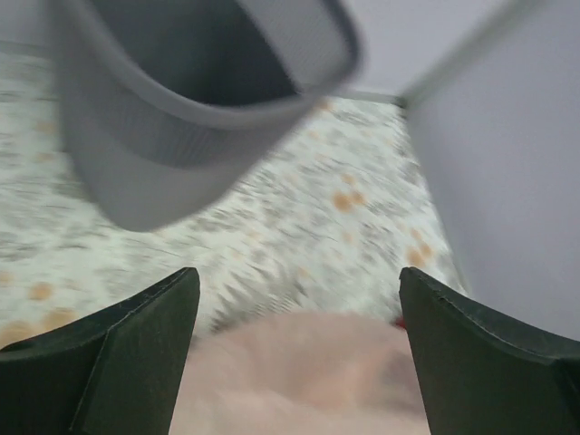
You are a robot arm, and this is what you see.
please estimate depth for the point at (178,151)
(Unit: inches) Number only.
12.5
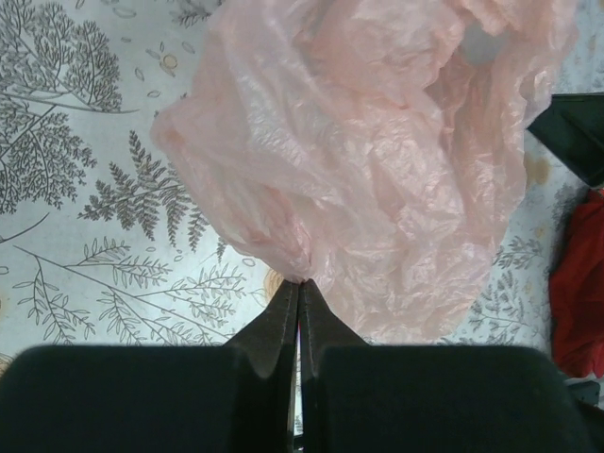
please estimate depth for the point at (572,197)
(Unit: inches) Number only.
18.7
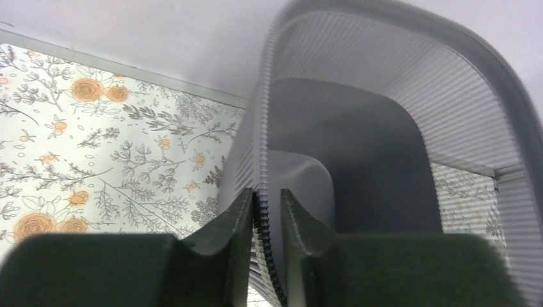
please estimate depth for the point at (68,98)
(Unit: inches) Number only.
15.4
